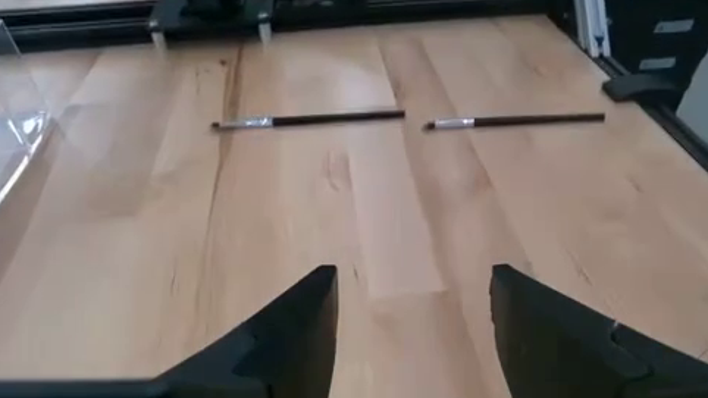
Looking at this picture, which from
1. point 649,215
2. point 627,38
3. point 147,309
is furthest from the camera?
point 627,38

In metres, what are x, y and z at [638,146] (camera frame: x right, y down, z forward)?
(0.208, -0.039, 0.340)

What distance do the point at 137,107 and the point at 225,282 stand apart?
0.22m

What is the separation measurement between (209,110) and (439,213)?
0.22m

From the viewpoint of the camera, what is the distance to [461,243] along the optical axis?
11.01 inches

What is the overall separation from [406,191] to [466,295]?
8.9 cm

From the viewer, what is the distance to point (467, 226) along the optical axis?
11.37 inches

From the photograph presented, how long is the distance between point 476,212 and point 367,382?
131 millimetres

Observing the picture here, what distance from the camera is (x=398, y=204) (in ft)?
1.00

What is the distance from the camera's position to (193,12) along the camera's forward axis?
0.49 metres

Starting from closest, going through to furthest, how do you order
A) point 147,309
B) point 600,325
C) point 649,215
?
point 600,325 < point 147,309 < point 649,215

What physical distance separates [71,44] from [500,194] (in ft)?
1.50

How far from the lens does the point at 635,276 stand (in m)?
0.26

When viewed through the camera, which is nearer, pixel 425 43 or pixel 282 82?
pixel 282 82

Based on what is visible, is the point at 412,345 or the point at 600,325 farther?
the point at 412,345

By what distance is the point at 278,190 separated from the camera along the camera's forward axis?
0.32 metres

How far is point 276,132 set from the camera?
0.37 meters

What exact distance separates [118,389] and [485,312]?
8.98 inches

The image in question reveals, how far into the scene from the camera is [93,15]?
0.53 metres

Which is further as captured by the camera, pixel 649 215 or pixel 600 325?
pixel 649 215

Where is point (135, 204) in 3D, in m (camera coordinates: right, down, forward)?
(-0.143, 0.004, 0.318)

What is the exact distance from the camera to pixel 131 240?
293 mm

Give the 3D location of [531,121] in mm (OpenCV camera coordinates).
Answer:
(138, -61, 367)
